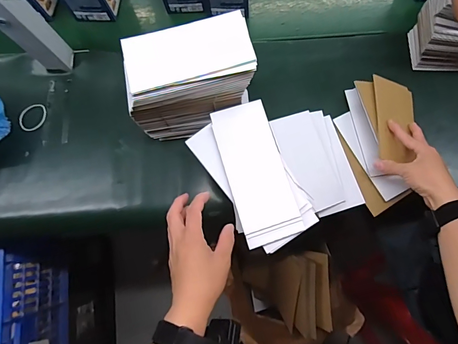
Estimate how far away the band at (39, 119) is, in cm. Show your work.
Endpoints: (18, 118), (46, 117)
Real size ~ 4.9 cm
Size in pixels = sqrt((46 - 18)**2 + (118 - 117)**2) = 28 px
Focal length ~ 340 px
Depth = focal length * real size / size in pixels = 340 * 4.9 / 28 = 59.5 cm
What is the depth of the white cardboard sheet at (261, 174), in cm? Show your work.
Endpoints: (234, 106), (277, 238)
Real size ~ 19.3 cm
Size in pixels = sqrt((277 - 234)**2 + (238 - 106)**2) = 139 px
Depth = focal length * real size / size in pixels = 340 * 19.3 / 139 = 47.2 cm
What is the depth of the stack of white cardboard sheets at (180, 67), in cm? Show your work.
Endpoints: (127, 94), (257, 62)
Real size ~ 20.3 cm
Size in pixels = sqrt((257 - 127)**2 + (94 - 62)**2) = 134 px
Depth = focal length * real size / size in pixels = 340 * 20.3 / 134 = 51.5 cm
